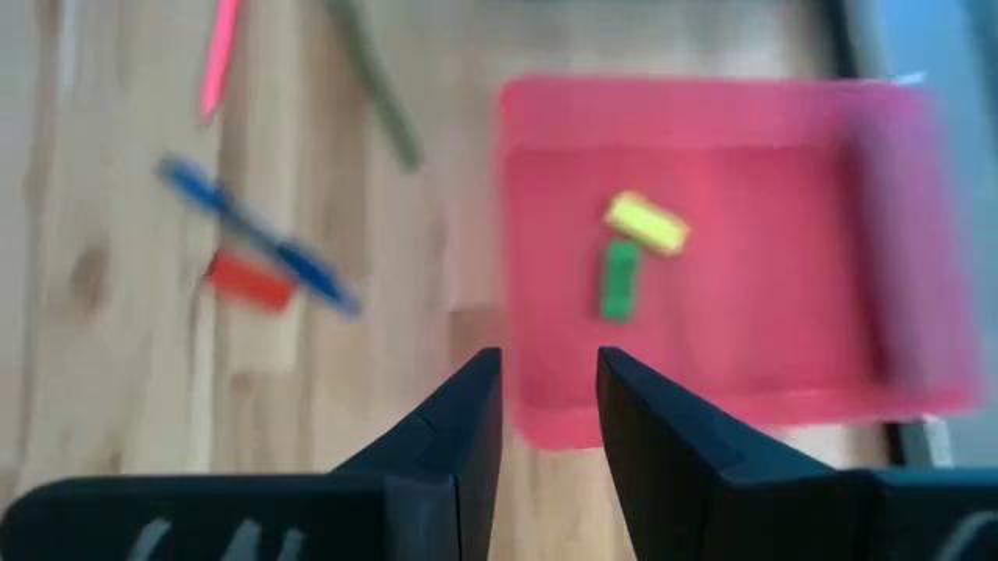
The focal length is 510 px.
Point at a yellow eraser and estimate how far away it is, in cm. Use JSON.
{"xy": [647, 222], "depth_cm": 31.8}
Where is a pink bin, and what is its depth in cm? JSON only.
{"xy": [749, 314], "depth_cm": 32.8}
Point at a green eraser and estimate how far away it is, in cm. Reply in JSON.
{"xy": [619, 281], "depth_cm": 31.1}
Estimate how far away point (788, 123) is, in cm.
33.0
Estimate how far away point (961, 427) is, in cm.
32.8
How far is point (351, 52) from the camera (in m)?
0.319
